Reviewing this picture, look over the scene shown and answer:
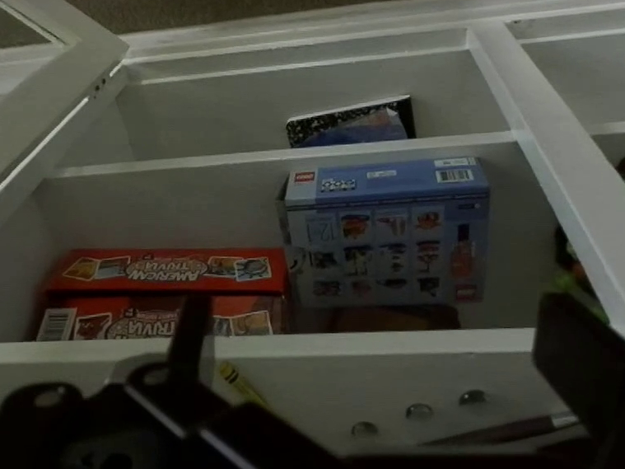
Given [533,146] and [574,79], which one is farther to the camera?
[574,79]

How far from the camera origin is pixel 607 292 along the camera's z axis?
38.8 centimetres

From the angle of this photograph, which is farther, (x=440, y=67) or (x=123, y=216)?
(x=440, y=67)

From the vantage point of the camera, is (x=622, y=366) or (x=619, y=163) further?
(x=619, y=163)

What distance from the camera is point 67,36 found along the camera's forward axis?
79.8 cm

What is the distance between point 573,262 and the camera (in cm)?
64.5

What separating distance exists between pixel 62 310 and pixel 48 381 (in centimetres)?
23.8

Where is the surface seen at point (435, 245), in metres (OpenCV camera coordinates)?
(0.118, 0.011, 0.601)

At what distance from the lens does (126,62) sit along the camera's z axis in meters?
0.89

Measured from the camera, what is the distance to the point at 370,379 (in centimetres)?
39.6

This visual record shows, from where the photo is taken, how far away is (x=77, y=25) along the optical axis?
82.2 centimetres

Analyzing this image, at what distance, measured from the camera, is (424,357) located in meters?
0.38

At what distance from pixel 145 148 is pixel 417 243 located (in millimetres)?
533

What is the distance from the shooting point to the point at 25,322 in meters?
0.62

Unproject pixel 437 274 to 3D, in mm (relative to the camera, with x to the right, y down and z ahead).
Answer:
(125, 40, 621)

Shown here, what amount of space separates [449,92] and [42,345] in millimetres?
659

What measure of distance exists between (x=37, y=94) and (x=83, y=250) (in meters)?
0.19

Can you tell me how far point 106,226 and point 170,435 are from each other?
624 mm

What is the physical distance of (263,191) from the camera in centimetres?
64.8

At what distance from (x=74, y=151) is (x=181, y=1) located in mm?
337

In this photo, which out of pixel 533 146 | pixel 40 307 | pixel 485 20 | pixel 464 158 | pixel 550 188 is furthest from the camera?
pixel 485 20

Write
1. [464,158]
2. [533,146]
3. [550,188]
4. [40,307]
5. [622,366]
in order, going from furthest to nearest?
[40,307]
[464,158]
[533,146]
[550,188]
[622,366]

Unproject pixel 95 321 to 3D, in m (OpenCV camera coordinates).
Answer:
(-0.232, 0.092, 0.626)
